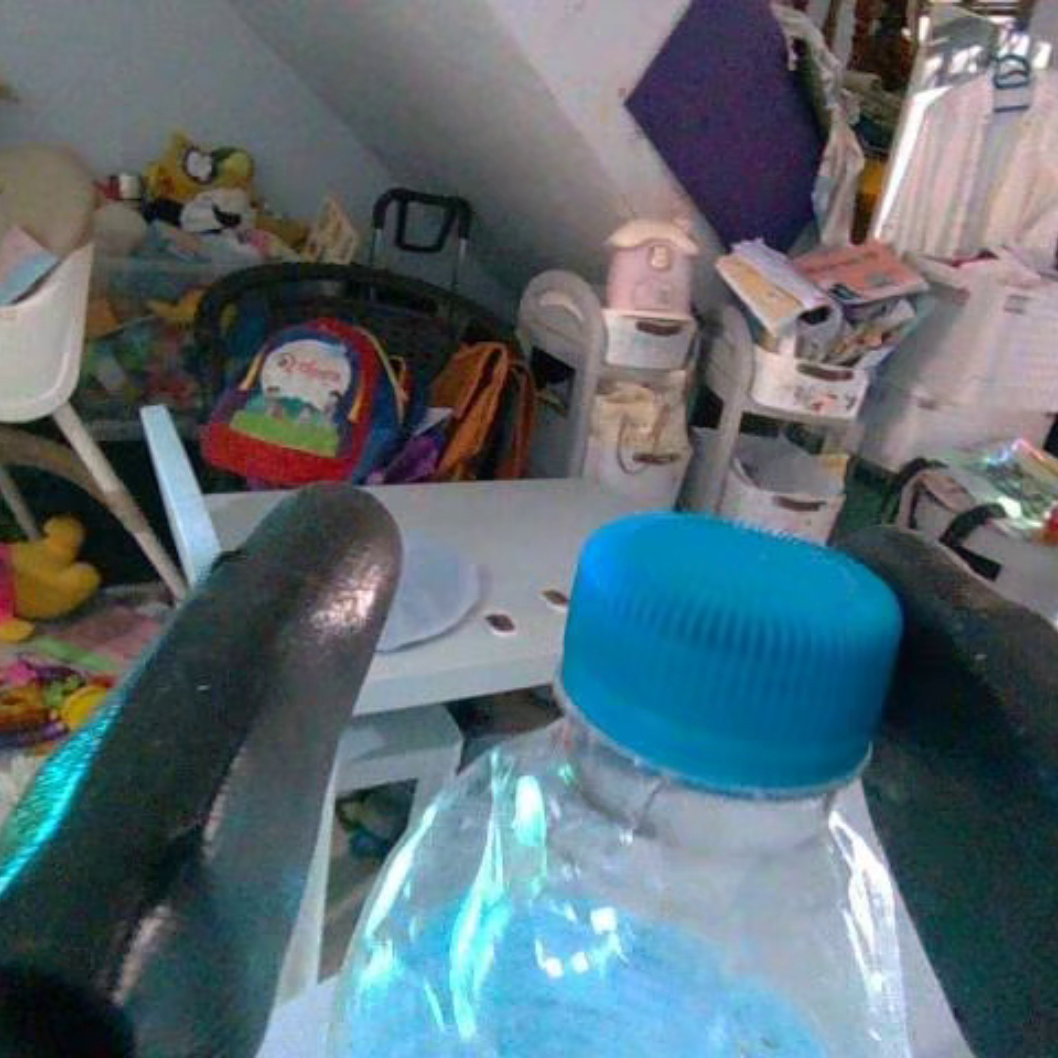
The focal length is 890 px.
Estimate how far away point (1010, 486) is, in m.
1.309
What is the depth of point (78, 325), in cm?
115.7
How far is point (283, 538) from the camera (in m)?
0.079
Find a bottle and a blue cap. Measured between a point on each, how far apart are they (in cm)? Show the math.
Bottle: pixel (677, 770), depth ≈ 8.4 cm
Blue cap: pixel (728, 649), depth ≈ 7.9 cm
Gap across the image ≈ 1.3 cm
Depth gap = 8.4 - 7.9 = 0.5 cm
Straight-line distance = √(gap across the image² + depth gap²) = √(1.3² + 0.5²) = 1.4 cm
